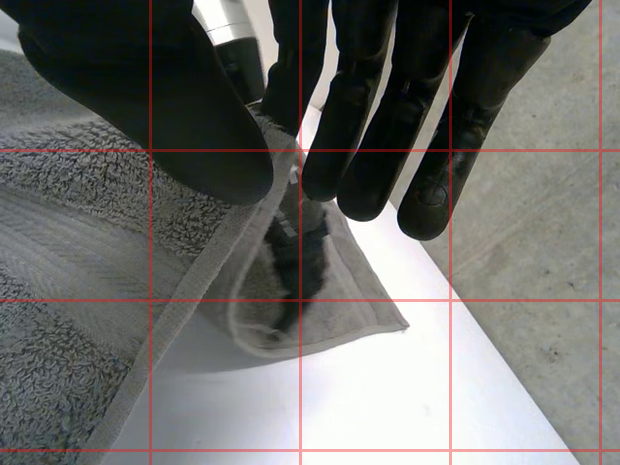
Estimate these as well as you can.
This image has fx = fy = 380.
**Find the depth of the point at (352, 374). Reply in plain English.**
That's 37.0 cm.

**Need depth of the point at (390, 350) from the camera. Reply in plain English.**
The depth is 44.3 cm.

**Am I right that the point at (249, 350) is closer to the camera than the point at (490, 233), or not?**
Yes.

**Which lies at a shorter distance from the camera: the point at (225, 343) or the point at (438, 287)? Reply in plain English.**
The point at (225, 343), by the look of it.

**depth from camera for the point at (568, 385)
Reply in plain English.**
61.8 cm or so.

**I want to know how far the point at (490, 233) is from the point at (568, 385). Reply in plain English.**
28.0 cm

